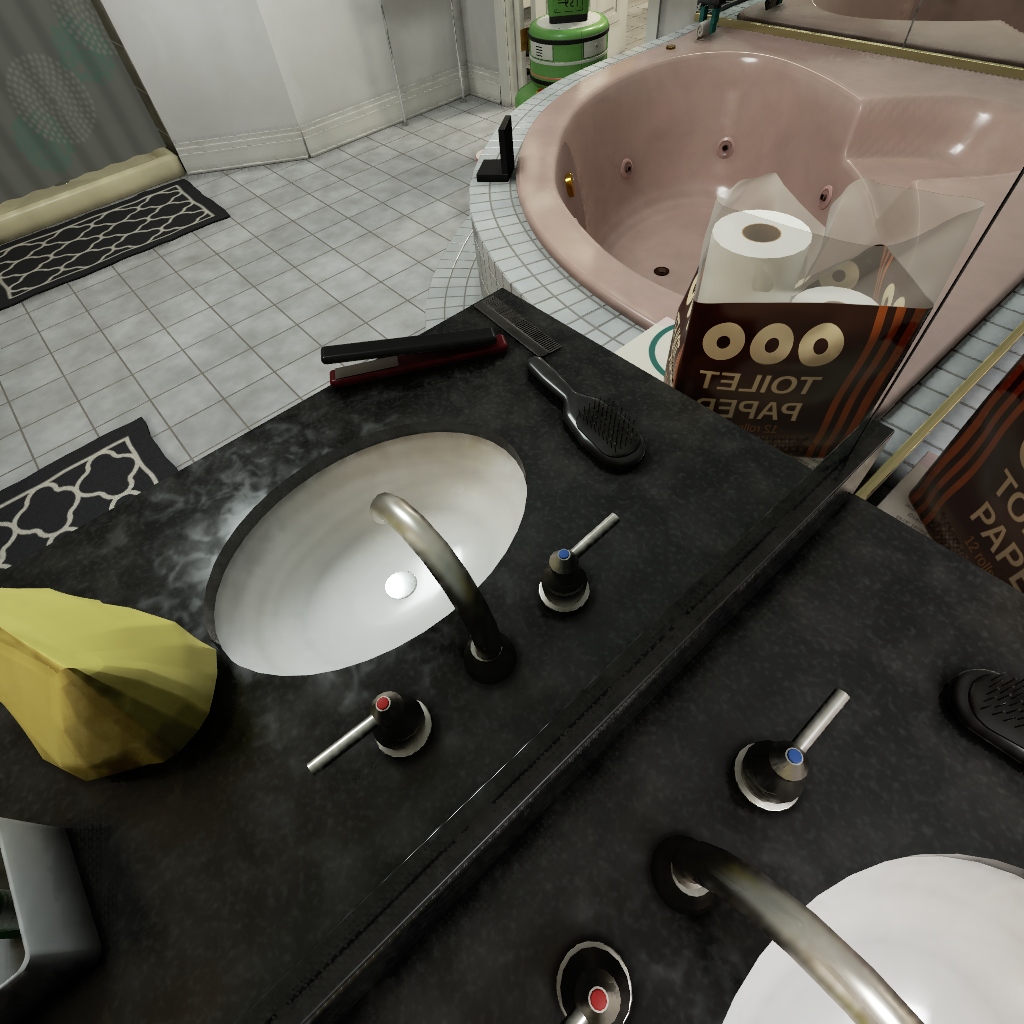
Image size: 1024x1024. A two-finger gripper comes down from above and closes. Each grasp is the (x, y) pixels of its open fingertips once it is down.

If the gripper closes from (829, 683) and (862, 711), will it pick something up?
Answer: No

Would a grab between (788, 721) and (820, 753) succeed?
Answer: Yes

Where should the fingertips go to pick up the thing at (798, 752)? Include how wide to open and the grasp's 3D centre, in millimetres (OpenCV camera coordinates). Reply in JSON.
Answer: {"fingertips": [[779, 720], [822, 779]], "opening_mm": 47, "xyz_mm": [220, 181, 423]}

